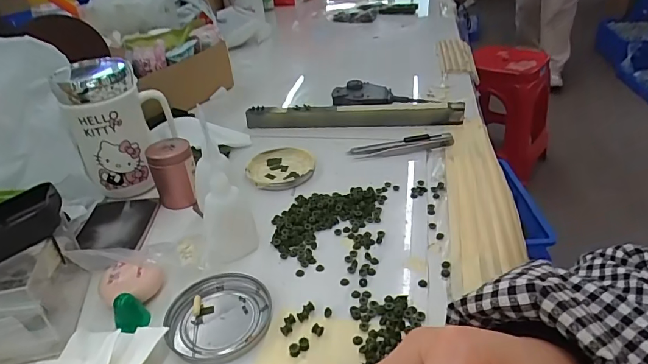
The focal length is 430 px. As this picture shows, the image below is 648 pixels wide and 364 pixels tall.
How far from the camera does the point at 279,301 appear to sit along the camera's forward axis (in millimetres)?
338

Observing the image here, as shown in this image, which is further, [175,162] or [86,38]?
[86,38]

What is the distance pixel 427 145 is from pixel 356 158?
0.089 metres

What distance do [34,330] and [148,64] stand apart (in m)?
0.412

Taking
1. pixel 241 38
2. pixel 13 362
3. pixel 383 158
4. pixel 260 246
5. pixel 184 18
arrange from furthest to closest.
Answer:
pixel 241 38 → pixel 184 18 → pixel 383 158 → pixel 260 246 → pixel 13 362

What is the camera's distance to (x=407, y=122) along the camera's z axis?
0.575 m

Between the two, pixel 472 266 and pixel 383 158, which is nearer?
pixel 472 266

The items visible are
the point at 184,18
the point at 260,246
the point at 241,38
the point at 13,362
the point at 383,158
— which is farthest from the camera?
the point at 241,38

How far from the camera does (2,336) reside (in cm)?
29.3

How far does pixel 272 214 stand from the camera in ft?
1.420

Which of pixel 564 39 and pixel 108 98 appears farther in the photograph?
pixel 564 39

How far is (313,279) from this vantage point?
14.12 inches

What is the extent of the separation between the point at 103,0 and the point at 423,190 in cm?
62.6

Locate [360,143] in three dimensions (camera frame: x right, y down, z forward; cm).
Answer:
(4.7, -4.9, 54.4)

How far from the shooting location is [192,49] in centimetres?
64.4

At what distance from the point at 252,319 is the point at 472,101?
0.473 m

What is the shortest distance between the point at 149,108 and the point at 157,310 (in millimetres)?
232

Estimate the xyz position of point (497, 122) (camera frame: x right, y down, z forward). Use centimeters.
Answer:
(81.0, -27.9, 198.0)

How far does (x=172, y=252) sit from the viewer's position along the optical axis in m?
0.369

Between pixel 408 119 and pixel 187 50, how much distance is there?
0.345 metres

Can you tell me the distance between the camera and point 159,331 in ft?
0.967

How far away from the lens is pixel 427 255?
370 mm

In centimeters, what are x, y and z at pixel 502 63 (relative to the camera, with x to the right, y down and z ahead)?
(74.4, -49.5, 177.5)
